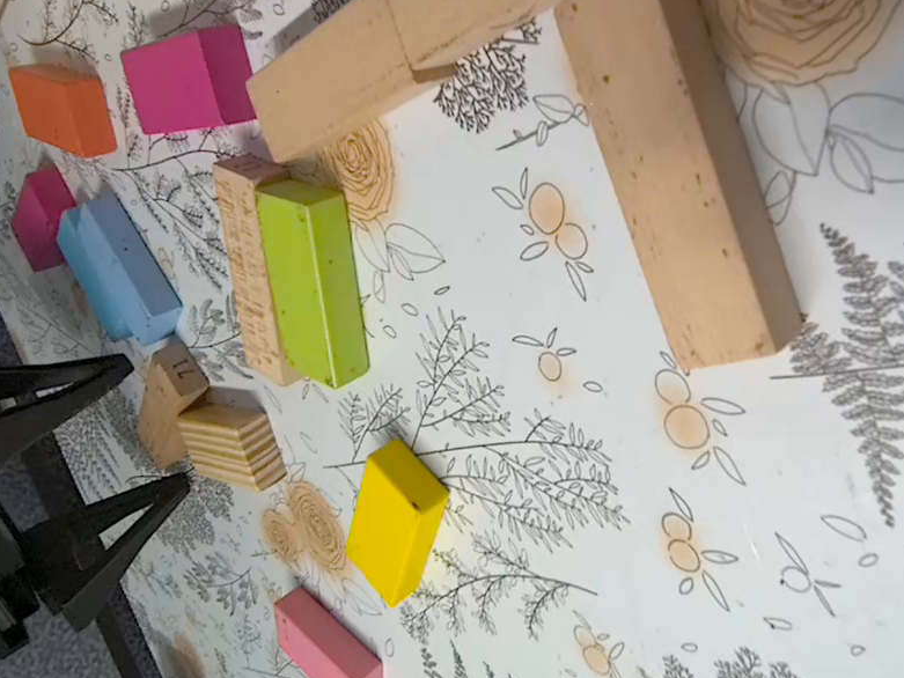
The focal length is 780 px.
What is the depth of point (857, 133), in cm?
14.4
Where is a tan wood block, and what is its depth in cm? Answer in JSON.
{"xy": [632, 24], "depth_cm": 15.0}
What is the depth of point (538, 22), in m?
0.181
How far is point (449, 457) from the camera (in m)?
0.260
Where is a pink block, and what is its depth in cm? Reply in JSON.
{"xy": [323, 646], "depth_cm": 34.8}
